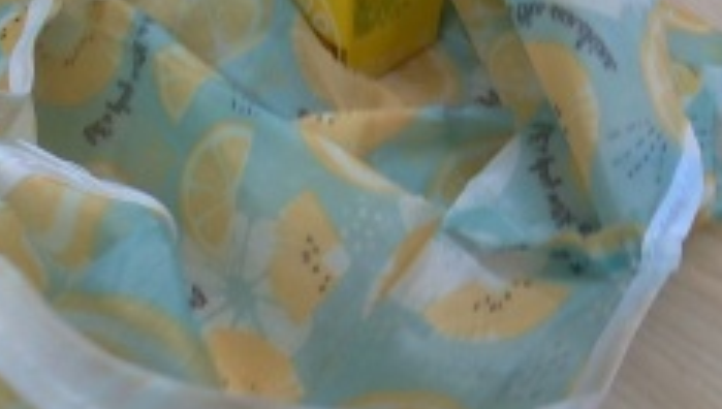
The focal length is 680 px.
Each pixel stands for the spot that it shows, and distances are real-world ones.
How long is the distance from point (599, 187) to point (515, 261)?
26 mm

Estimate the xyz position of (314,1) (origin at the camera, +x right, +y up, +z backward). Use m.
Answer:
(-0.013, 0.060, -0.210)

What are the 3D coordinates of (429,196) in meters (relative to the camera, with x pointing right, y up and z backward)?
(0.020, 0.002, -0.191)

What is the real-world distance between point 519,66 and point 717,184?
0.067 meters

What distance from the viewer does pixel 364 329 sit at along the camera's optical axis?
0.529 ft

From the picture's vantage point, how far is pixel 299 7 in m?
0.219

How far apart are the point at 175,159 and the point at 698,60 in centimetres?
16.3

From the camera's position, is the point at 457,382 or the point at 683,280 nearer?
the point at 457,382

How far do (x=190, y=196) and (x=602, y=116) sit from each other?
107 millimetres

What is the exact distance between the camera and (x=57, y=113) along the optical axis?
0.196 meters

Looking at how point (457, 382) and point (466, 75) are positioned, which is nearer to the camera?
point (457, 382)

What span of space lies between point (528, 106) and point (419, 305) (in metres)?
0.070

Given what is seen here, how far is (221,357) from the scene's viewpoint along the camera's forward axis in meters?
0.171

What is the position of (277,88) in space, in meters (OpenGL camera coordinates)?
(-0.025, 0.034, -0.208)

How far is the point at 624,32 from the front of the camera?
0.156 metres

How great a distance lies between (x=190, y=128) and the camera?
0.186 meters

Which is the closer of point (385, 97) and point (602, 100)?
point (602, 100)

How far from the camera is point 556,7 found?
158 mm

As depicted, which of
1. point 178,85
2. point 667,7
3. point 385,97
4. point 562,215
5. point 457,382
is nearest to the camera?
point 457,382

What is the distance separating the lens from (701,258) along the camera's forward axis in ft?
0.649

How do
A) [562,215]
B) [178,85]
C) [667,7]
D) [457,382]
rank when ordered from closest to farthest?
[457,382], [562,215], [178,85], [667,7]

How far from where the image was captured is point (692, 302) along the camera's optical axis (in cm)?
18.9

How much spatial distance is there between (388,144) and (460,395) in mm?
79
